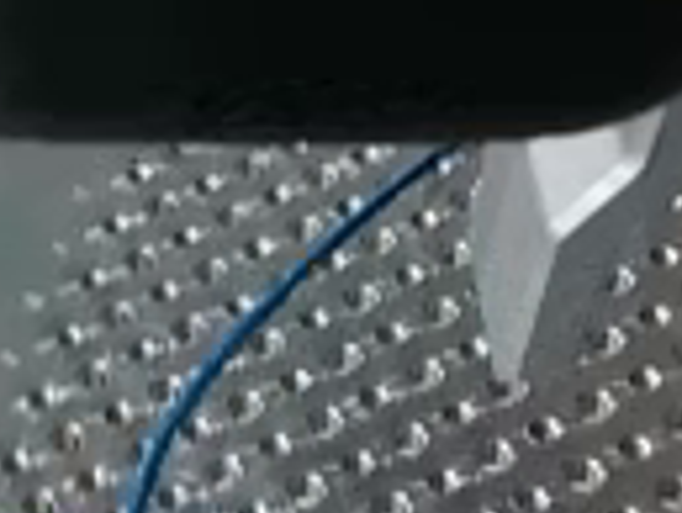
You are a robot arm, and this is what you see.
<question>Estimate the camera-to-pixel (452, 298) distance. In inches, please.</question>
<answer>I'd estimate 16.4 in.</answer>
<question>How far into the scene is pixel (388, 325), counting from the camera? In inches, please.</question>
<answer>16.3 in.</answer>
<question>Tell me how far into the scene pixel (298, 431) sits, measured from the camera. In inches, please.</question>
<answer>15.4 in or so.</answer>
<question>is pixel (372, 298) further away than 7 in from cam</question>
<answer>Yes</answer>
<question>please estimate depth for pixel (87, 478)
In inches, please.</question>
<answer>I'd say 15.1 in.</answer>
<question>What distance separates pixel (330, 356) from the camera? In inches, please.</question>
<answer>Close to 16.1 in.</answer>
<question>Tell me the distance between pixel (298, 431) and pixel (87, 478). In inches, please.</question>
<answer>They're about 2.1 in apart.</answer>
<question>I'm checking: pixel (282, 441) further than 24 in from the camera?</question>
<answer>No</answer>
